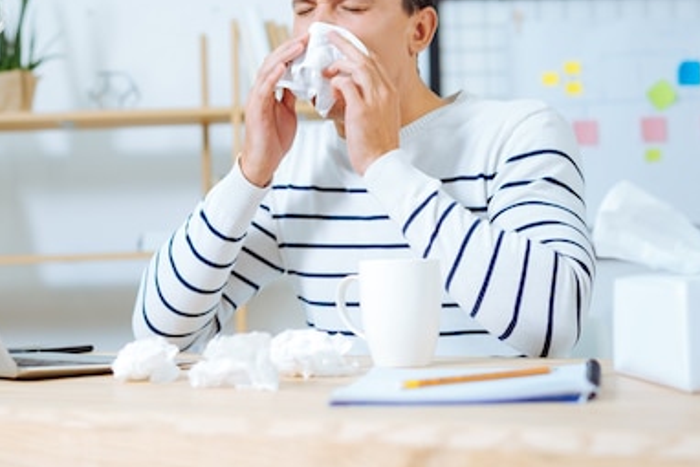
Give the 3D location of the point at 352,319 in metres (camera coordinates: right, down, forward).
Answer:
(0.00, 0.11, 1.58)

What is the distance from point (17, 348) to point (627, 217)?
69 centimetres

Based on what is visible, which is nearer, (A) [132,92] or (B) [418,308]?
(B) [418,308]

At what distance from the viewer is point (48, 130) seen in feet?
10.1

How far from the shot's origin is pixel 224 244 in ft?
4.85

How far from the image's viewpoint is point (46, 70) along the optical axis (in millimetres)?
3101

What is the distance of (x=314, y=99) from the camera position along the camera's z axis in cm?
155

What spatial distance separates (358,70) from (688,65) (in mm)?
1917

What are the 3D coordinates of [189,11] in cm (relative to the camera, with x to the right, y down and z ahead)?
(-43, -59, 311)

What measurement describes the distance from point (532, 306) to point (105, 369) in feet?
1.58

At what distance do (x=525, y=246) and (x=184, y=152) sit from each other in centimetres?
194

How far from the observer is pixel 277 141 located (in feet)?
4.94

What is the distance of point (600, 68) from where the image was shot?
314 cm

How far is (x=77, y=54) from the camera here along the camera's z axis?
311cm

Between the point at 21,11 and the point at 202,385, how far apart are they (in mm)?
2327

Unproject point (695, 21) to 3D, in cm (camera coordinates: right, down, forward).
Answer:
(92, -56, 315)

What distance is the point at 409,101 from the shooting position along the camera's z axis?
1.70 meters

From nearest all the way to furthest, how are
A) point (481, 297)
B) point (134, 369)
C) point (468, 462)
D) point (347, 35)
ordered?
point (468, 462)
point (134, 369)
point (481, 297)
point (347, 35)

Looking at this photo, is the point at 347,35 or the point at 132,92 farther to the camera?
the point at 132,92

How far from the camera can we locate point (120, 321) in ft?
10.1

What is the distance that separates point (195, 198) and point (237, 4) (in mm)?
531

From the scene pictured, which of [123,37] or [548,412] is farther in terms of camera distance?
[123,37]

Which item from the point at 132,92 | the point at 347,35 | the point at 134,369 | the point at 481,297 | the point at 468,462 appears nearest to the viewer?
the point at 468,462
